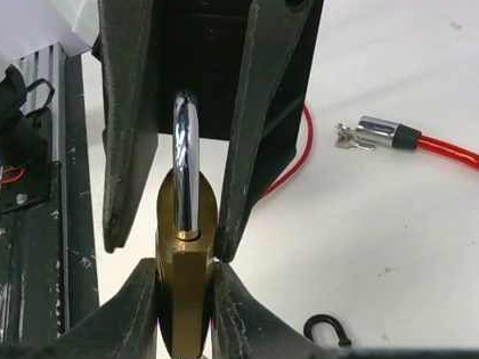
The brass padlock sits 11cm from the camera.
